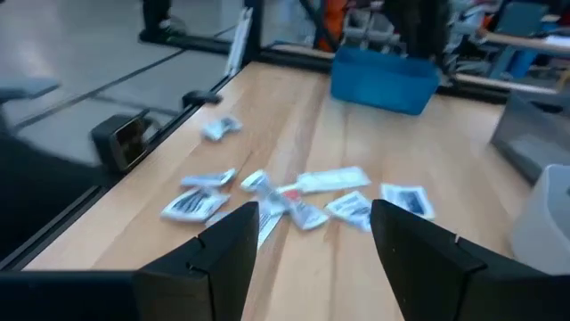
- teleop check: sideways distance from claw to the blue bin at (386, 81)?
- Best guess: 0.159 m right.
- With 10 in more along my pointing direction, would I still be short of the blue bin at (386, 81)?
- yes
